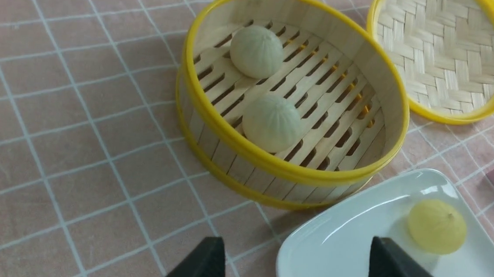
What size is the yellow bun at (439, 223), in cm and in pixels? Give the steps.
Actual size: about 4.8 cm
Edges: (418, 245), (455, 208)
Size in pixels = sqrt((455 - 418)^2 + (245 - 208)^2) = 52 px
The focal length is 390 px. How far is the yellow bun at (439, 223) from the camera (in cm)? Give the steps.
Depth = focal length * actual size / size in pixels = 390 * 4.8 / 52 = 36.0 cm
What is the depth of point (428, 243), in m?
0.37
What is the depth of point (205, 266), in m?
0.10
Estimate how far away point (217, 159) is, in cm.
32.3
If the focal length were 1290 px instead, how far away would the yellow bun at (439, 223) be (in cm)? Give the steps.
Depth = focal length * actual size / size in pixels = 1290 * 4.8 / 52 = 119.1 cm
